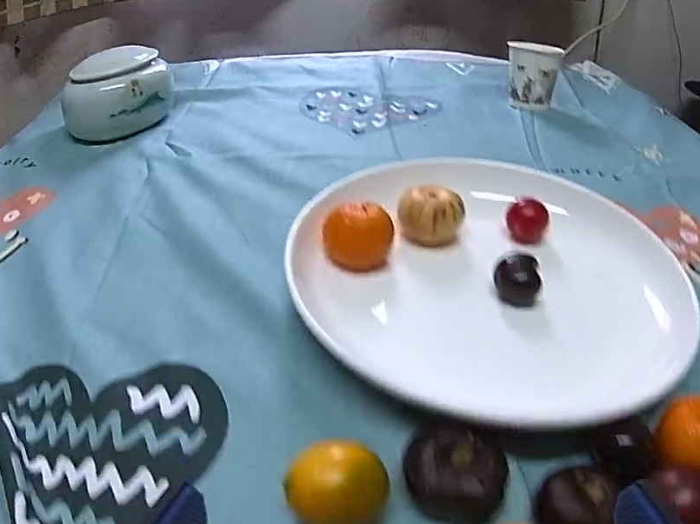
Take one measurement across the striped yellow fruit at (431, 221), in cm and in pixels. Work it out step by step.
True size ≈ 4.5 cm
Endpoints: (431, 184), (431, 248)
Size in the image = 248 − 184 = 64 px
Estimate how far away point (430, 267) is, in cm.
34.7
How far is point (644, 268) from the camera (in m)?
0.350
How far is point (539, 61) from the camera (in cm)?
58.1
